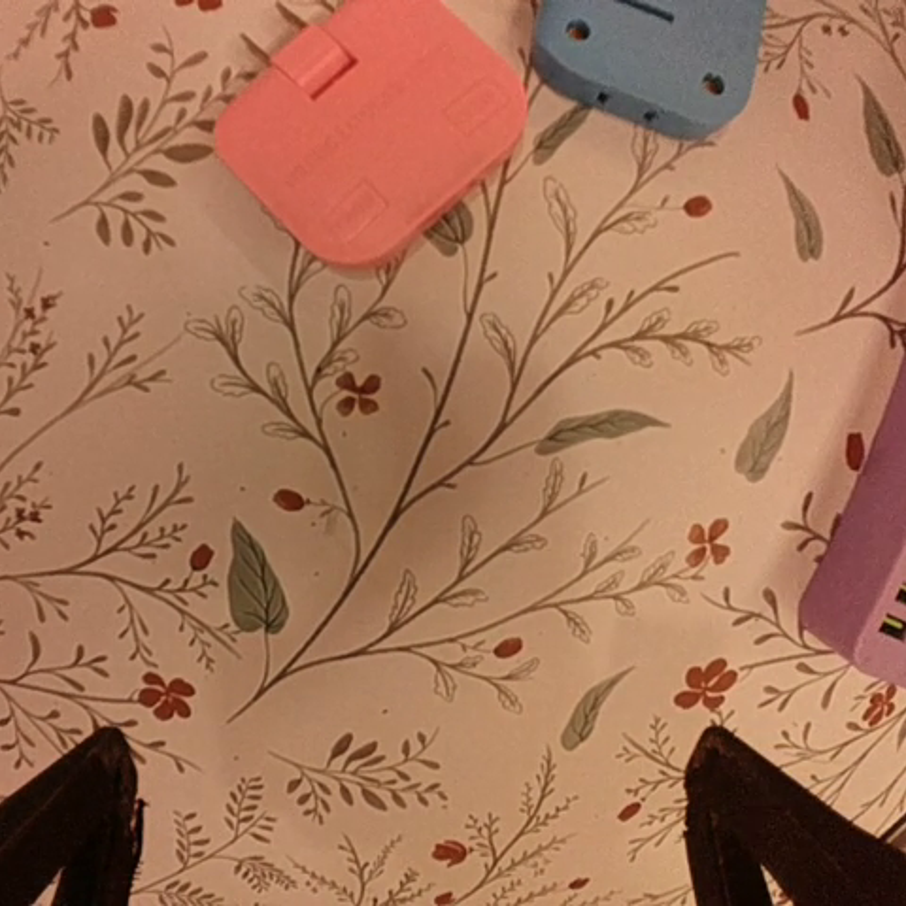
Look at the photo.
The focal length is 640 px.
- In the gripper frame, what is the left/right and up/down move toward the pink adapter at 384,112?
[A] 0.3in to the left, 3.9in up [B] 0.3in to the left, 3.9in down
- A
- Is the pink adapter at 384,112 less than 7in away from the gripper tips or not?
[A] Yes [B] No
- A
